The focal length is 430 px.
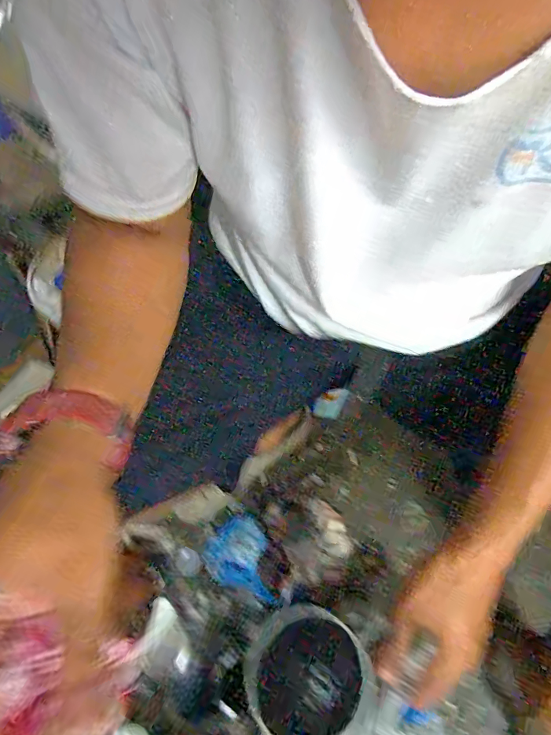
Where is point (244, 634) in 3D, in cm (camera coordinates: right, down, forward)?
(-4.6, 39.9, 64.8)

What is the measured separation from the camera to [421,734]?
0.634 m

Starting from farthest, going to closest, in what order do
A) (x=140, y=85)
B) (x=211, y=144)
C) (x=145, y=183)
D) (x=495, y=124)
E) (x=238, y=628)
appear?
(x=238, y=628)
(x=145, y=183)
(x=211, y=144)
(x=140, y=85)
(x=495, y=124)

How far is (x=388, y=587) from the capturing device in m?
0.667

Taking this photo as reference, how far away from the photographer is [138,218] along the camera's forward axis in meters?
0.332

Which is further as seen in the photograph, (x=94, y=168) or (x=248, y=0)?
(x=94, y=168)

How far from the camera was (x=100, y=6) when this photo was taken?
211 mm

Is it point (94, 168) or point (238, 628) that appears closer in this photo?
point (94, 168)

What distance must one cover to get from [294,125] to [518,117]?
116mm

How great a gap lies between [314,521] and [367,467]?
0.429ft

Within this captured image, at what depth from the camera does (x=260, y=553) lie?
0.717 metres

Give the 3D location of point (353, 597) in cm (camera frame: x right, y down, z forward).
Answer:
(12.1, 35.6, 67.1)

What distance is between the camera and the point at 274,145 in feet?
0.860

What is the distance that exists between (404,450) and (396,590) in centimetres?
22.2

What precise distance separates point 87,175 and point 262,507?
600 mm

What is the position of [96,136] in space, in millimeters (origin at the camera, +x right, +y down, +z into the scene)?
(-115, -148, 278)

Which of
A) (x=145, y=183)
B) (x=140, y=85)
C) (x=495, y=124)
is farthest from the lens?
(x=145, y=183)

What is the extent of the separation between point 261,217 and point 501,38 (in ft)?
0.569

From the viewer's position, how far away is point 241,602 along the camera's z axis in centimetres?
67.6

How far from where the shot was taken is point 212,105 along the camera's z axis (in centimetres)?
25.1

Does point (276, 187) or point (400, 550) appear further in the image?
point (400, 550)

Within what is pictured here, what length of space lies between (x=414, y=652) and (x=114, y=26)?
729mm

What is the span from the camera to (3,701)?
0.559ft
